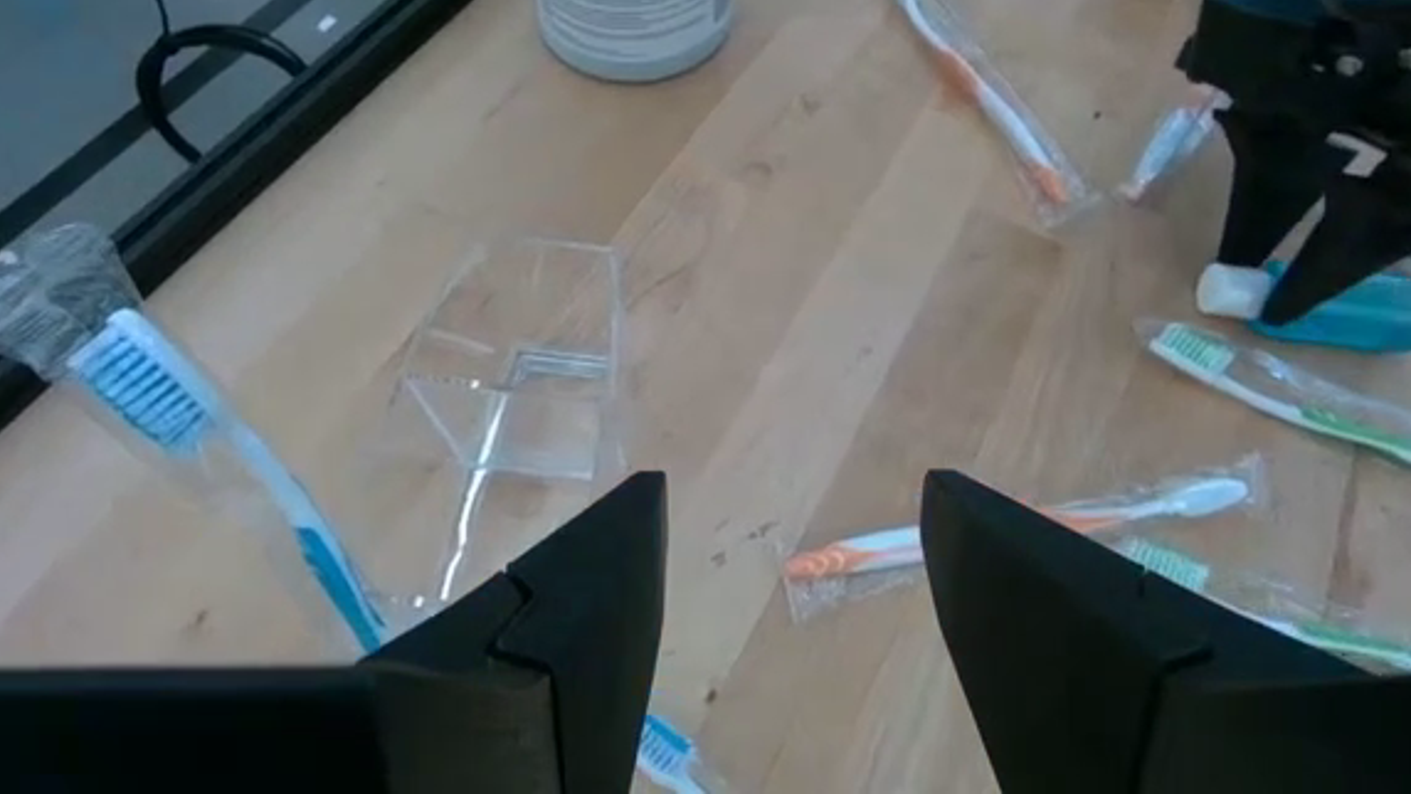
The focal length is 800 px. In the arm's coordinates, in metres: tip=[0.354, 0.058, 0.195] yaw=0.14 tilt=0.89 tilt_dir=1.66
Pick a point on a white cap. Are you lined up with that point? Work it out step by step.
White cap: at (1234, 287)
Spot straight below the gripper: (714, 702)
Gap right in the image ≈ 0.226 m
Gap up in the image ≈ 0.164 m
Image right, in the arm's axes = (cos(yaw), sin(yaw)) = (cos(0.14), sin(0.14)) = (0.990, 0.140)
Image up, in the arm's axes = (-sin(yaw), cos(yaw)) = (-0.140, 0.990)
Move = gap right * image right + gap up * image up = 0.226 * (0.990, 0.140) + 0.164 * (-0.140, 0.990) = (0.201, 0.194) m
Goal = tip + move = (0.354, 0.058) + (0.201, 0.194) = (0.555, 0.252) m
Length of the move = sqrt(0.201^2 + 0.194^2) = 0.279 m
Lined up (within 0.02 m)? 0.279 >= 0.02, so no
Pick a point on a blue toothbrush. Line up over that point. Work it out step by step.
Blue toothbrush: at (127, 363)
Spot straight below the gripper: (714, 702)
Gap right in the image ≈ -0.130 m
Gap up in the image ≈ 0.044 m
Image right, in the arm's axes = (cos(yaw), sin(yaw)) = (cos(0.14), sin(0.14)) = (0.990, 0.140)
Image up, in the arm's axes = (-sin(yaw), cos(yaw)) = (-0.140, 0.990)
Move = gap right * image right + gap up * image up = -0.130 * (0.990, 0.140) + 0.044 * (-0.140, 0.990) = (-0.135, 0.025) m
Goal = tip + move = (0.354, 0.058) + (-0.135, 0.025) = (0.219, 0.083) m
Length of the move = sqrt((-0.135)^2 + 0.025^2) = 0.137 m
Lined up already (within 0.02 m)? 0.137 >= 0.02, so no
